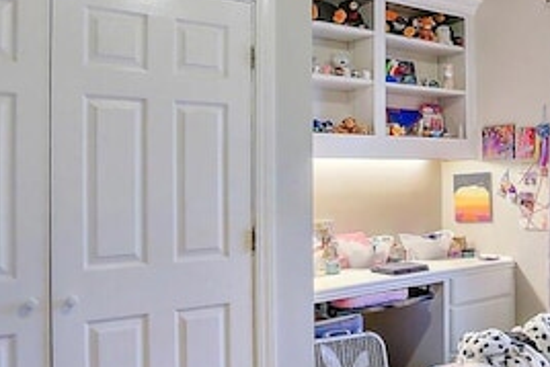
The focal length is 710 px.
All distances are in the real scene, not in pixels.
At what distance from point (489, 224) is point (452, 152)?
49 centimetres

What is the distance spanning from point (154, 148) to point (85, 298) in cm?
58

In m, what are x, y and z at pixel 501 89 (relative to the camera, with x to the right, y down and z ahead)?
(1.34, -0.56, 4.06)

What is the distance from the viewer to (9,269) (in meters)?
2.50

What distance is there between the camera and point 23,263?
8.27 feet

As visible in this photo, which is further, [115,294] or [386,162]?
[386,162]

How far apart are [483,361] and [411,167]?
1651 millimetres

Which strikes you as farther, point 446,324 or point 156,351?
point 446,324

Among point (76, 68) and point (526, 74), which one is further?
point (526, 74)

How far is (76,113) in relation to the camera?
2.61 metres

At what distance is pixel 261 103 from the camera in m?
2.94

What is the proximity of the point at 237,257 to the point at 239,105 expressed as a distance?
60 centimetres

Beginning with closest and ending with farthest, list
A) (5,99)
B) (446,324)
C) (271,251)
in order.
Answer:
(5,99), (271,251), (446,324)

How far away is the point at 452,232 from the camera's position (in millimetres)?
4343

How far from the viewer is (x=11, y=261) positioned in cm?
251

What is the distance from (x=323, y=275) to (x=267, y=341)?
823 mm

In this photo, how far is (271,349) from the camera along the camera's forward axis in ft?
9.68

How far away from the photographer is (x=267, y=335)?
116 inches

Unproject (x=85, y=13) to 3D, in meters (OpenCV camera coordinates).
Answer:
(-0.63, -0.58, 2.64)

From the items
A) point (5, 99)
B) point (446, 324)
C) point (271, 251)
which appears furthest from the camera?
point (446, 324)

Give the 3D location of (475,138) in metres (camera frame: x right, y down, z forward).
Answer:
(1.22, -0.28, 4.21)

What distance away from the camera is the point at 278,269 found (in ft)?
9.78

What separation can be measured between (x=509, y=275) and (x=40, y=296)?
2546mm
